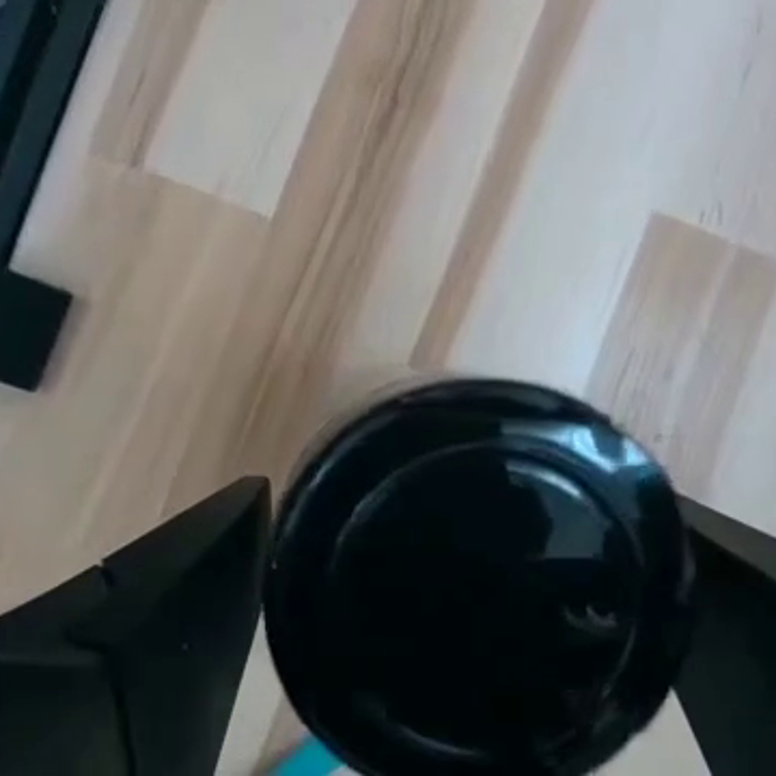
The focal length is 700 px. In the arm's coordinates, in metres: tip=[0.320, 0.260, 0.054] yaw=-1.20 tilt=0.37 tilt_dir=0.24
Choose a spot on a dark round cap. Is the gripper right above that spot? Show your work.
Dark round cap: at (473, 572)
Going straight down, the gripper lands at: (454, 509)
Offset right in the picture ≈ -0.004 m
Offset up in the picture ≈ 0.001 m
Picture right, in the arm's axes = (cos(yaw), sin(yaw)) = (cos(-1.20), sin(-1.20)) = (0.362, -0.932)
Picture up, in the arm's axes = (-sin(yaw), cos(yaw)) = (0.932, 0.362)
Move = offset right * picture right + offset up * picture up = -0.004 * (0.362, -0.932) + 0.001 * (0.932, 0.362) = (-0.001, 0.004) m
New position = tip + move = (0.320, 0.260) + (-0.001, 0.004) = (0.319, 0.264) m
Length of the move = sqrt((-0.001)^2 + 0.004^2) = 0.004 m
Lined up (within 0.02 m)? 0.004 < 0.02, so yes
